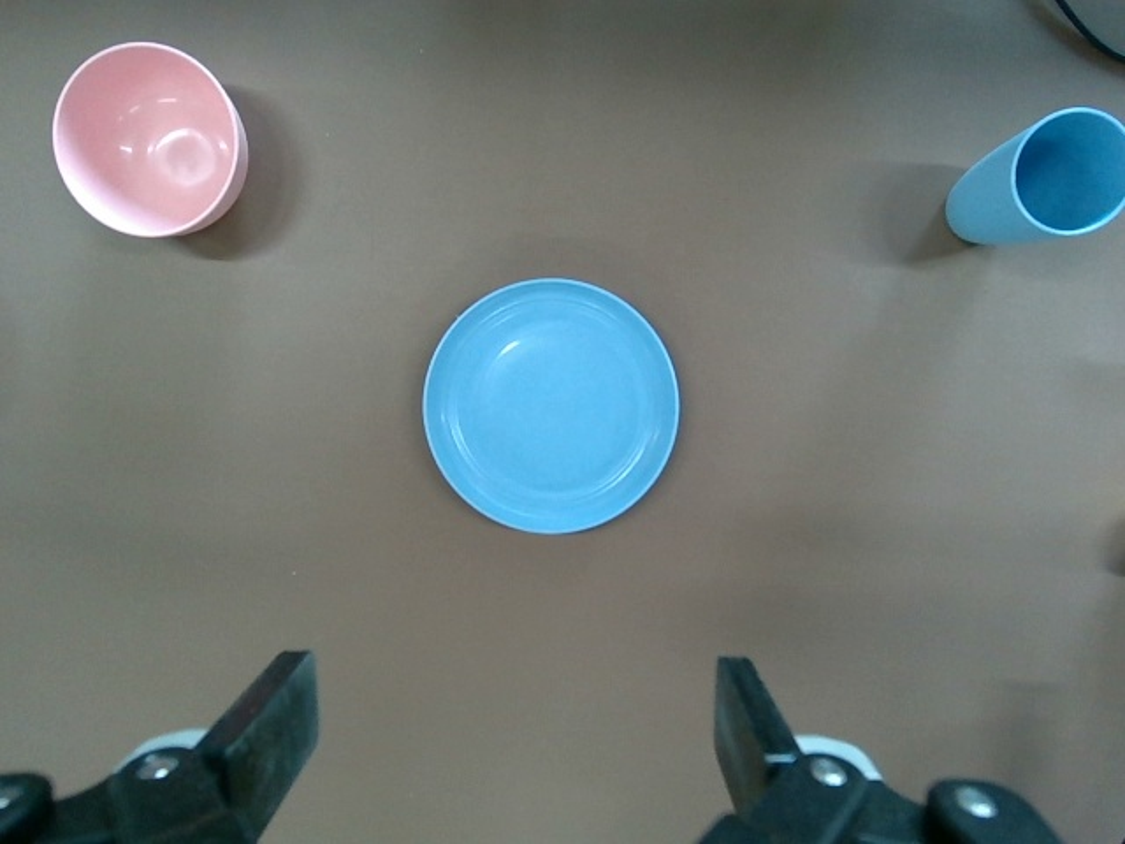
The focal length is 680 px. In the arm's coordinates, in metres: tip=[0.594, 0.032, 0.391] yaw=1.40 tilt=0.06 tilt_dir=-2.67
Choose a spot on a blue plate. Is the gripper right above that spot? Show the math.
Blue plate: pixel (552, 396)
Going straight down, the gripper lands at: (565, 463)
Error right in the picture: about -0.010 m
Error up in the picture: about 0.055 m
Picture right, in the arm's axes = (cos(yaw), sin(yaw)) = (cos(1.40), sin(1.40)) = (0.170, 0.985)
Picture up, in the arm's axes = (-sin(yaw), cos(yaw)) = (-0.985, 0.170)
Move = error right * picture right + error up * picture up = -0.010 * (0.170, 0.985) + 0.055 * (-0.985, 0.170) = (-0.056, 0.000) m
Goal = tip + move = (0.594, 0.032) + (-0.056, 0.000) = (0.538, 0.032) m
Distance to move = sqrt((-0.056)^2 + 0.000^2) = 0.056 m
Lined up (within 0.02 m)? 0.056 >= 0.02, so no
